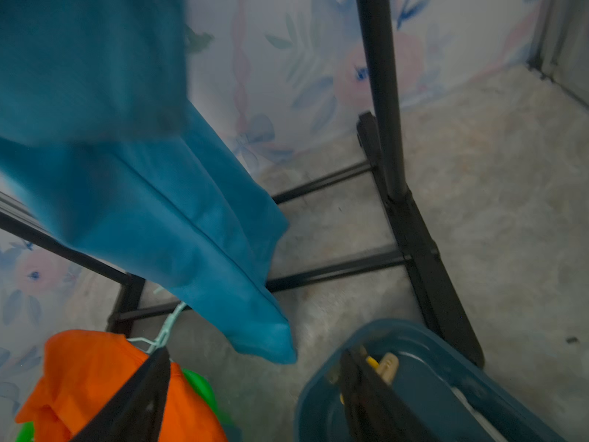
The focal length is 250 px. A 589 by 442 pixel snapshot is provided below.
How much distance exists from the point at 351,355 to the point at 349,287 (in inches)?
10.88

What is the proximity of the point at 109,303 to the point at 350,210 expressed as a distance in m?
0.590

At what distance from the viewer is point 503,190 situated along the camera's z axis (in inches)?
13.73

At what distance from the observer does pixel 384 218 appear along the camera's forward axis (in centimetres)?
38.9

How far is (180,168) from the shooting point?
17.2cm

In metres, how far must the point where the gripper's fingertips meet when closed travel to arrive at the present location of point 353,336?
0.191

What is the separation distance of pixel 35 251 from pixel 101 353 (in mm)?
609

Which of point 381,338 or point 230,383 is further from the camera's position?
point 230,383

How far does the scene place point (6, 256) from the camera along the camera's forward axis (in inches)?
22.59

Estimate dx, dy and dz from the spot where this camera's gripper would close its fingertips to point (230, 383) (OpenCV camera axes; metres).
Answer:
(-0.080, 0.167, 0.251)

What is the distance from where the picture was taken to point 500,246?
0.317 m

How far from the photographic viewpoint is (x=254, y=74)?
0.443 m

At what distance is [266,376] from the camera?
1.094ft

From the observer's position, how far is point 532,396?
24.7 cm

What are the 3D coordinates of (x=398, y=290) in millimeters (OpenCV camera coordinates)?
(126, 81, 332)

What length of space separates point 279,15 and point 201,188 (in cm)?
33.9

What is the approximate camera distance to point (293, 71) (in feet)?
1.469

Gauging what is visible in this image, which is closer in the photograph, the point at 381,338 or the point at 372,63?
the point at 372,63

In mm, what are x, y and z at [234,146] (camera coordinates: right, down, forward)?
(-139, -158, 547)

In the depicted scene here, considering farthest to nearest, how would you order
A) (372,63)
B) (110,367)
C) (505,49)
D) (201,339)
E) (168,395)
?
(505,49) > (201,339) > (110,367) > (168,395) > (372,63)

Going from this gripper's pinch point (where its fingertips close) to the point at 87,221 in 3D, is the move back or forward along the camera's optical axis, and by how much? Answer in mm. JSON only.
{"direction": "forward", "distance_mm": 40}

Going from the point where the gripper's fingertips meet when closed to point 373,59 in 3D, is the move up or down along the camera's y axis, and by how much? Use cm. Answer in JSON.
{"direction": "up", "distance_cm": 17.9}

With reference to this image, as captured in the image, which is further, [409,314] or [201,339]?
[201,339]

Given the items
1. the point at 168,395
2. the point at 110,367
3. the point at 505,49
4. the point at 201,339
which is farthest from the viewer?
the point at 505,49

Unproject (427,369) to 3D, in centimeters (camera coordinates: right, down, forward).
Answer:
(13.3, 14.2, 27.5)

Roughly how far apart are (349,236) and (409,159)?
15.2 cm

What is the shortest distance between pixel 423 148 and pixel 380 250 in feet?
0.589
